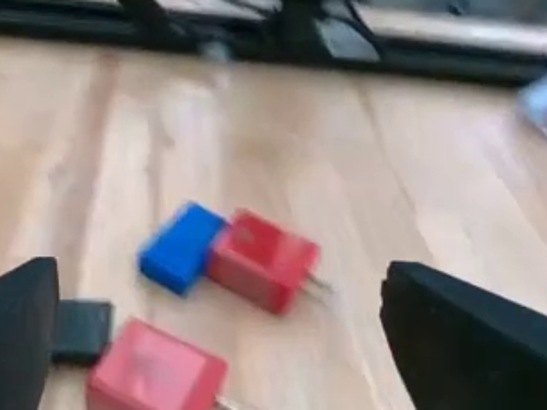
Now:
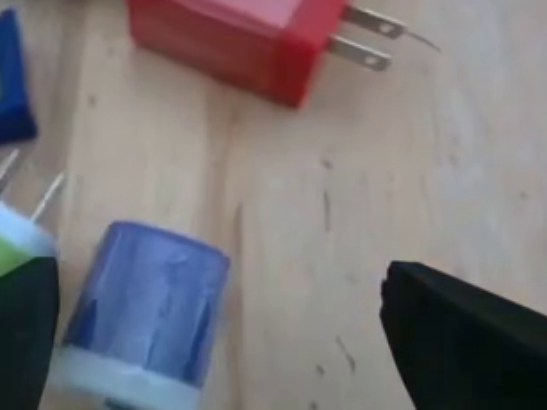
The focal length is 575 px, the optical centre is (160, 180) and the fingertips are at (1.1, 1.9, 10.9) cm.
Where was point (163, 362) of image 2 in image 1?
out of view
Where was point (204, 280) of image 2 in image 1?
out of view
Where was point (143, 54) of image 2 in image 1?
out of view
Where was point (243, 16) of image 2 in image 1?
out of view
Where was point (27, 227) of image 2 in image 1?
out of view
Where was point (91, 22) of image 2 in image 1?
[61, 394]
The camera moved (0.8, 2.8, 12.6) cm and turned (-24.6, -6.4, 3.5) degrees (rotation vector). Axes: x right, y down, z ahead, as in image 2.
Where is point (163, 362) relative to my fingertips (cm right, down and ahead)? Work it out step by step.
Match in image 1: out of view, so can't triangulate
Estimated depth ≈ 10.3 cm
Right of the camera = (x − centre x) × depth ÷ focal length = (163 − 160) × 10.3 ÷ 575 = 0.1 cm
Down from the camera = (y − centre y) × depth ÷ focal length = (362 − 180) × 10.3 ÷ 575 = 3.3 cm
From the fingertips = (right, down, depth) − fingertips = (0.1, 3.3, 10.3) − (1.1, 1.9, 10.9) = (-1.0, 1.4, -0.6) cm
If I closed now, would that point be between the fingertips? maybe
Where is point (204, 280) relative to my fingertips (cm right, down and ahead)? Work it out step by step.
Match in image 1: out of view, so can't triangulate
Estimated depth ≈ 11.2 cm
Right of the camera = (x − centre x) × depth ÷ focal length = (204 − 160) × 11.2 ÷ 575 = 0.9 cm
Down from the camera = (y − centre y) × depth ÷ focal length = (280 − 180) × 11.2 ÷ 575 = 1.9 cm
From the fingertips = (right, down, depth) − fingertips = (0.9, 1.9, 11.2) − (1.1, 1.9, 10.9) = (-0.2, 0.0, 0.3) cm
If I closed now, would that point be between the fingertips? yes
